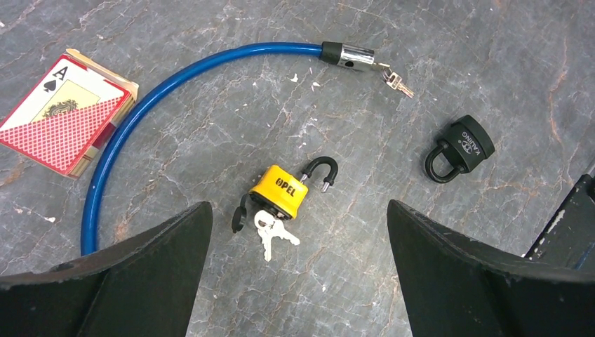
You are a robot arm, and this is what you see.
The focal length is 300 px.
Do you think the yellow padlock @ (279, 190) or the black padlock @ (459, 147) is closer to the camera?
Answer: yellow padlock
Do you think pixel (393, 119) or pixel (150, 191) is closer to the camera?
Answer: pixel (150, 191)
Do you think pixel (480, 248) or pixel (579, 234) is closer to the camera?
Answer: pixel (480, 248)
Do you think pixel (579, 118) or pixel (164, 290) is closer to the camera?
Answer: pixel (164, 290)
